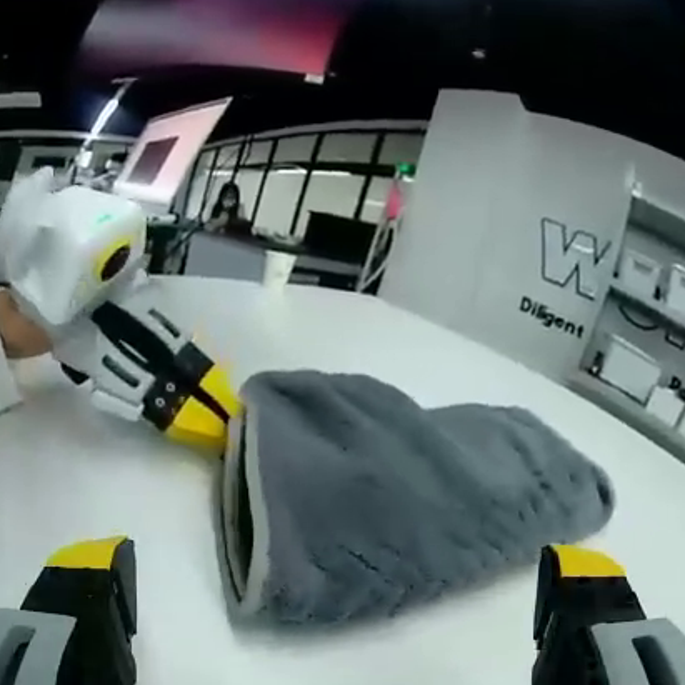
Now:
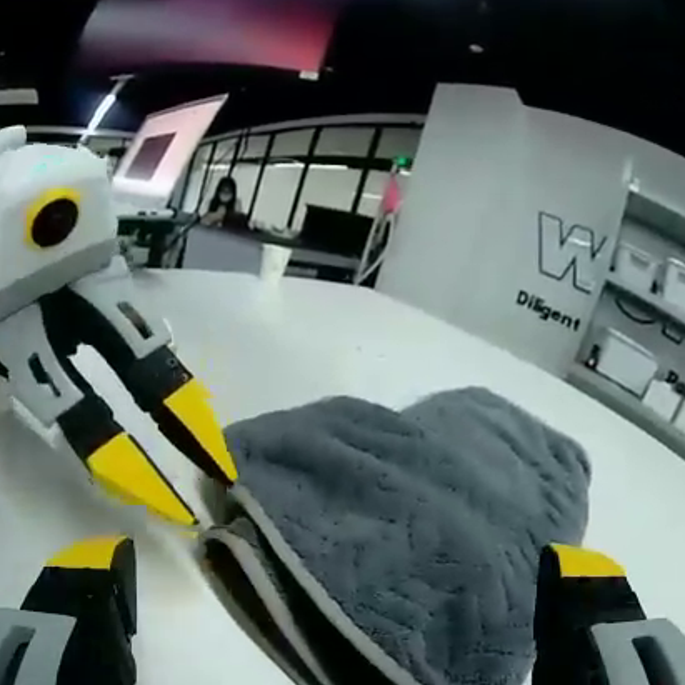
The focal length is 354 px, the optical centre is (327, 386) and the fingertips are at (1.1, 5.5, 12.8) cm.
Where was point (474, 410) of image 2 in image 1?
[481, 421]
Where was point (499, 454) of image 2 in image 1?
[503, 456]
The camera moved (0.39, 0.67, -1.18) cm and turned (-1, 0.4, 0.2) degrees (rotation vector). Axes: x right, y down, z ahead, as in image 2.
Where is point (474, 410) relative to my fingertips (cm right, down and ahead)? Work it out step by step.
Same point in image 1: (481, 421)
Lens distortion: small
Without the rotation = (481, 421) rotated by (1, -0.4, -0.2) degrees = (478, 414)
Disparity in x = 478 - 474 = 4 px, too small to triangulate
Estimated depth ≈ 33.2 cm
Right of the camera ≈ 14.7 cm
Down from the camera ≈ 2.4 cm
Offset = (right, down, depth) - fingertips = (14.7, 2.4, 33.2) - (1.1, 5.5, 12.8) = (13.6, -3.1, 20.4) cm
Between the fingers? no
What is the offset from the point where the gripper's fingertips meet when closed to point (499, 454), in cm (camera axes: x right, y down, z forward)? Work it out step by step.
Same point in image 1: (503, 456)
Lens distortion: too large to triangulate
Estimated depth ≈ 26.1 cm
Right of the camera ≈ 14.0 cm
Down from the camera ≈ 5.5 cm
Offset = (right, down, depth) - fingertips = (14.0, 5.5, 26.1) - (1.1, 5.5, 12.8) = (12.9, 0.0, 13.3) cm
Between the fingers? no
